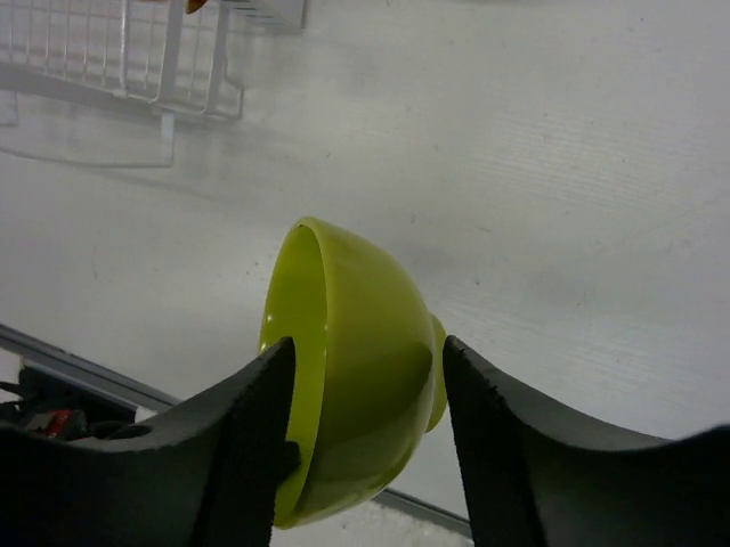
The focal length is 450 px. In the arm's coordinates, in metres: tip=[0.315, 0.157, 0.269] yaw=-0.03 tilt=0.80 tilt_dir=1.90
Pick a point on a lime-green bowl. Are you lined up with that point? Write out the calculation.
Lime-green bowl: at (368, 341)
Spot straight below the gripper: (369, 334)
Error right in the image ≈ 0.007 m
Error up in the image ≈ 0.003 m
Image right, in the arm's axes = (cos(yaw), sin(yaw)) = (cos(-0.03), sin(-0.03)) = (1.000, -0.030)
Image up, in the arm's axes = (-sin(yaw), cos(yaw)) = (0.030, 1.000)
Move = error right × image right + error up × image up = 0.007 × (1.000, -0.030) + 0.003 × (0.030, 1.000) = (0.007, 0.003) m
New position = tip + move = (0.315, 0.157) + (0.007, 0.003) = (0.322, 0.160) m
Length of the move = √(0.007² + 0.003²) = 0.008 m
Lined up (within 0.02 m)? 0.008 < 0.02, so yes
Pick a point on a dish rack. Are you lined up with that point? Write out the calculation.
Dish rack: at (173, 56)
Spot straight below the gripper: (369, 334)
Error right in the image ≈ -0.226 m
Error up in the image ≈ 0.164 m
Image right, in the arm's axes = (cos(yaw), sin(yaw)) = (cos(-0.03), sin(-0.03)) = (1.000, -0.030)
Image up, in the arm's axes = (-sin(yaw), cos(yaw)) = (0.030, 1.000)
Move = error right × image right + error up × image up = -0.226 × (1.000, -0.030) + 0.164 × (0.030, 1.000) = (-0.221, 0.171) m
New position = tip + move = (0.315, 0.157) + (-0.221, 0.171) = (0.094, 0.328) m
Length of the move = √((-0.221)² + 0.171²) = 0.279 m
Lined up (within 0.02 m)? 0.279 ≥ 0.02, so no
